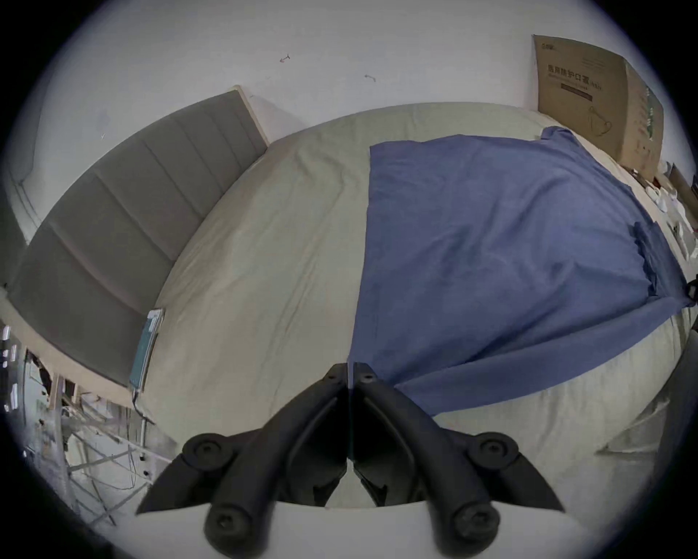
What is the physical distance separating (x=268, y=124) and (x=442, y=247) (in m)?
1.087

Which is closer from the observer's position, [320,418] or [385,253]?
[320,418]

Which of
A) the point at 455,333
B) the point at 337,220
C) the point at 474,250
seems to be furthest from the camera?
the point at 337,220

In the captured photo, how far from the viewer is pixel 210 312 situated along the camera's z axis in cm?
24.7

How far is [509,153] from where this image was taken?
0.917 ft

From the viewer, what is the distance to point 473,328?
142 mm

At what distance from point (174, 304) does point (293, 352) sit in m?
0.291

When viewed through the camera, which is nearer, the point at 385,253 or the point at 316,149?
the point at 385,253

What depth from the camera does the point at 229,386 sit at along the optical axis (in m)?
0.176

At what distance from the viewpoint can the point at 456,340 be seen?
0.142 meters

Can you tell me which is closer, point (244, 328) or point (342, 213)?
point (244, 328)

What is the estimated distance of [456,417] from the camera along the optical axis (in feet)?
0.372

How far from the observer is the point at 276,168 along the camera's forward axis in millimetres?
511

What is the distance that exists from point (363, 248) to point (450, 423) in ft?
0.621

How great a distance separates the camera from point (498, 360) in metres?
0.123

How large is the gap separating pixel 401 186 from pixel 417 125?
35.8cm

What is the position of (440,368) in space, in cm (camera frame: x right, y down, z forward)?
(6.8, 6.5, 13.6)

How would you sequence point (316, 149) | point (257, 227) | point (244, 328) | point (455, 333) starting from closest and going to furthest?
point (455, 333), point (244, 328), point (257, 227), point (316, 149)

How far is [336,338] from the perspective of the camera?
7.03 inches

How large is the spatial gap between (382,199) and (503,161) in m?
0.258

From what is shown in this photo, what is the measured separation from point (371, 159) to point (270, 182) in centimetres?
25.3

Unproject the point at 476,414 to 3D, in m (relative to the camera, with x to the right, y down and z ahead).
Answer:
(0.091, 0.096, 0.110)

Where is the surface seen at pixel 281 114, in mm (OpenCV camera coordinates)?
(-329, -811, 761)
